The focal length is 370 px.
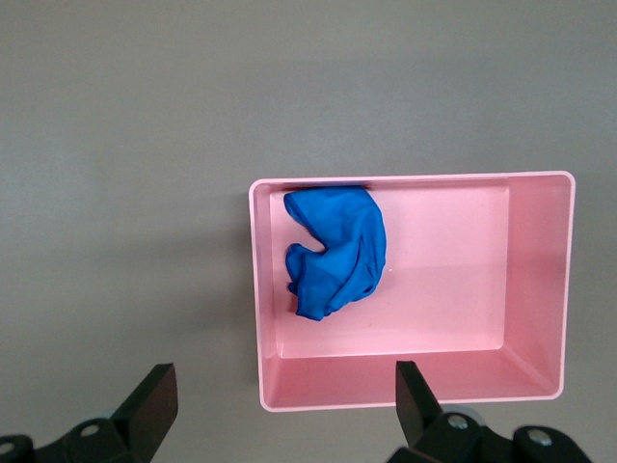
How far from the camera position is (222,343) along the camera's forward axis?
483mm

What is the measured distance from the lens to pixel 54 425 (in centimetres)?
49.3

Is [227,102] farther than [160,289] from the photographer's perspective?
No

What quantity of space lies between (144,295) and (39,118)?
246mm

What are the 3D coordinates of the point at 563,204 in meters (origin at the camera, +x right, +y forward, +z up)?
(0.259, 0.378, 0.030)

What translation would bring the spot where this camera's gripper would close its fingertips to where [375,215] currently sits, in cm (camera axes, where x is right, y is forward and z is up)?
(8.5, 26.3, 8.0)

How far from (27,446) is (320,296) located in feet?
1.133

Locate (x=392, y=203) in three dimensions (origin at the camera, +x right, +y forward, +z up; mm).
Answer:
(101, 462, 37)

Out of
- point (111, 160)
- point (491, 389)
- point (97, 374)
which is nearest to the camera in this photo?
point (491, 389)

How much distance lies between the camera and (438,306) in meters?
0.481

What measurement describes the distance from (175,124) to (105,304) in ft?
0.799

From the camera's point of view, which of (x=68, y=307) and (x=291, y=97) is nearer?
(x=291, y=97)

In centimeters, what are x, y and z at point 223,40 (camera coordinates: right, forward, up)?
(-10.2, 43.2, 22.4)

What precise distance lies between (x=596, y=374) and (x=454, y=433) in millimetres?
548

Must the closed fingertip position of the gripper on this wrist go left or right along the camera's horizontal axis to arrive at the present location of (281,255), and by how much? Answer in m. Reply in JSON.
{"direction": "left", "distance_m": 0.027}

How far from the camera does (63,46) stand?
16.91 inches

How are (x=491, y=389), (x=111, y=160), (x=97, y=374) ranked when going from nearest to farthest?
(x=491, y=389) < (x=111, y=160) < (x=97, y=374)

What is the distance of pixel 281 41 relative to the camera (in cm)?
43.4

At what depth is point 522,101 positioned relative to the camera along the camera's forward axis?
44.8cm

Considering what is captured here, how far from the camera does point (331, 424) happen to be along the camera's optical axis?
0.502m

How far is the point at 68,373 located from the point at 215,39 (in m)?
0.462

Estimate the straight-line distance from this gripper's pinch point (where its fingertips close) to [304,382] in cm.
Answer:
29.5

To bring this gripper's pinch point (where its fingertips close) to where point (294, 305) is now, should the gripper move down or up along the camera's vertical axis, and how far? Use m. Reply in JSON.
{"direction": "down", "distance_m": 0.033}

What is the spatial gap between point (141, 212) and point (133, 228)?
2.2 cm

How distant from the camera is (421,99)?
1.461 feet

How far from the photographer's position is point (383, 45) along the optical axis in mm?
436
